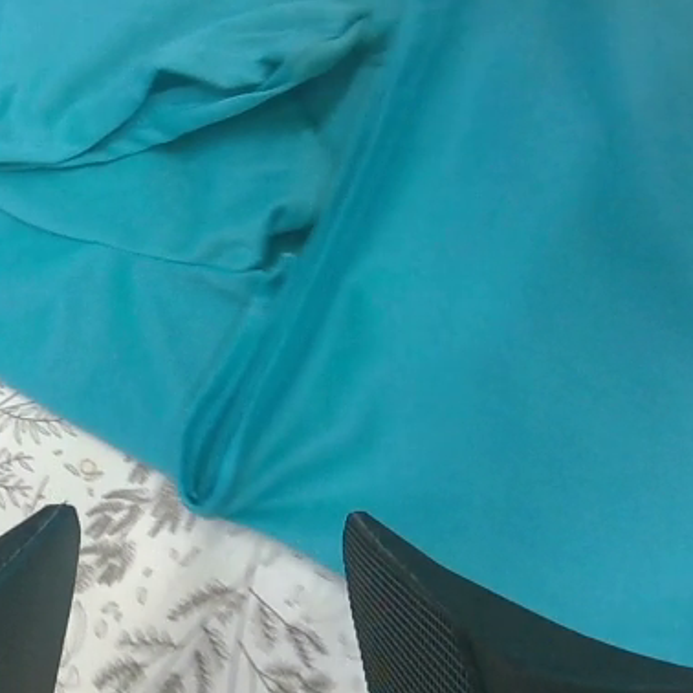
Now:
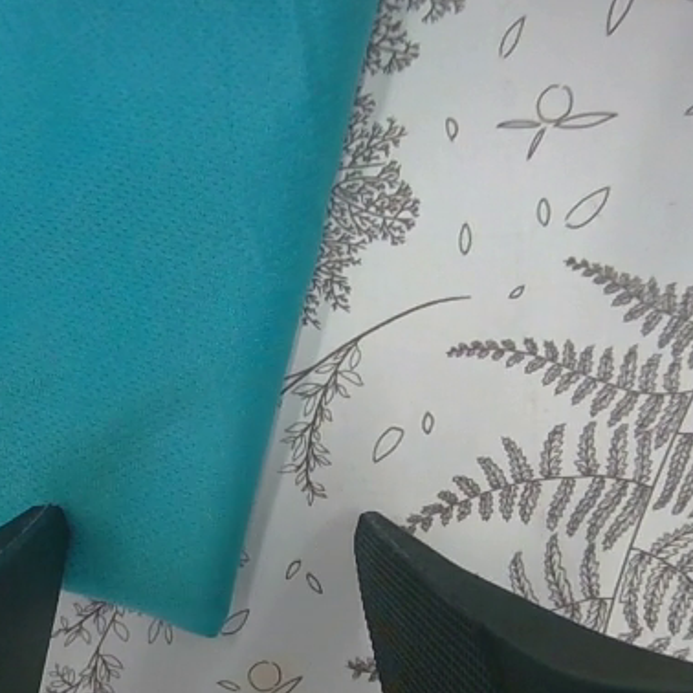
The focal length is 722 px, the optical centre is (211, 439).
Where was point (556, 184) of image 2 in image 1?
out of view
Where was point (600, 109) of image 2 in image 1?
out of view
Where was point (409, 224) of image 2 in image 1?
out of view
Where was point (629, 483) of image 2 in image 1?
out of view
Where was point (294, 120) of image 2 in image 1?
out of view
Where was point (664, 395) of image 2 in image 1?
out of view
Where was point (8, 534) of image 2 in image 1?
on the gripper
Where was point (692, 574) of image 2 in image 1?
out of view
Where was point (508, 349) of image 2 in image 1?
out of view
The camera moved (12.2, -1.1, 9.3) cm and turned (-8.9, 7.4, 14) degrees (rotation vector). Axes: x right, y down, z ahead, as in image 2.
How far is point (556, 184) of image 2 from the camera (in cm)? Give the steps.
In image 1: out of view, so can't triangulate
Depth by eye ≈ 13.8 cm
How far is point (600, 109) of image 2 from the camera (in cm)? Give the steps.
In image 1: out of view, so can't triangulate
Depth by eye ≈ 13.6 cm
